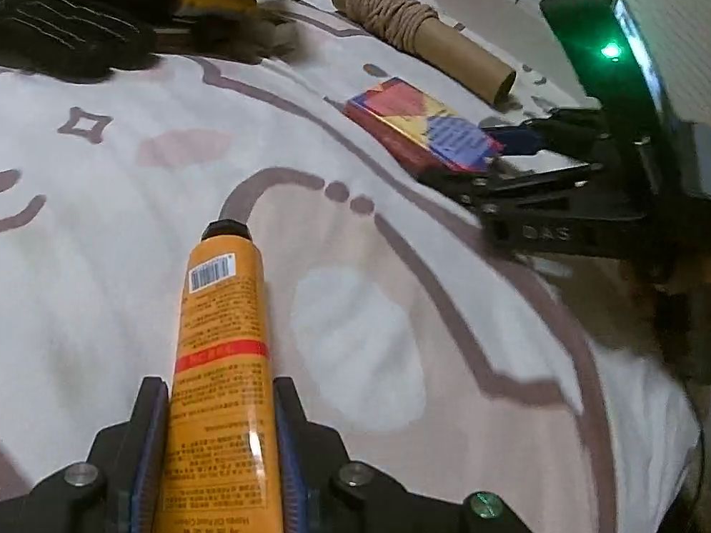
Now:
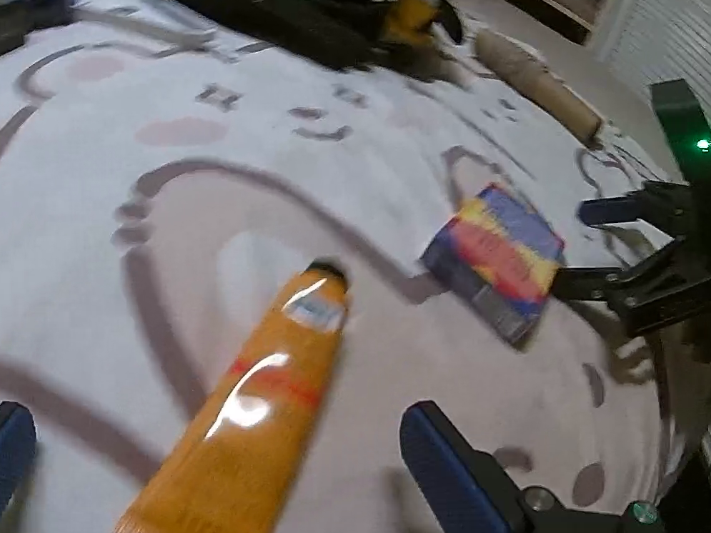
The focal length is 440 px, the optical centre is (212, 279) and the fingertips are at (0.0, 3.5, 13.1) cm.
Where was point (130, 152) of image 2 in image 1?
out of view
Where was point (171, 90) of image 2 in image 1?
out of view
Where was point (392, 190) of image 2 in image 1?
[78, 325]
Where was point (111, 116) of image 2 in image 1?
out of view
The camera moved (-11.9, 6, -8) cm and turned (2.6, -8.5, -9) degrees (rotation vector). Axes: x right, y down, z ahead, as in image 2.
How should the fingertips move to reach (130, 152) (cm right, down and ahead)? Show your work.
Same point in image 1: out of view, so can't triangulate
Depth ≈ 21.0 cm
Right of the camera ≈ -4.1 cm
Down from the camera ≈ -6.3 cm
From the fingertips = (right, down, depth) − fingertips = (-4.1, -6.3, 21.0) − (0.0, 3.5, 13.1) = (-4.1, -9.8, 7.9) cm
Between the fingers? no
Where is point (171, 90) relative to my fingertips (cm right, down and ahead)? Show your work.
Same point in image 1: out of view, so can't triangulate
Depth ≈ 25.9 cm
Right of the camera ≈ -2.6 cm
Down from the camera ≈ -11.9 cm
From the fingertips = (right, down, depth) − fingertips = (-2.6, -11.9, 25.9) − (0.0, 3.5, 13.1) = (-2.6, -15.4, 12.8) cm
Between the fingers? no
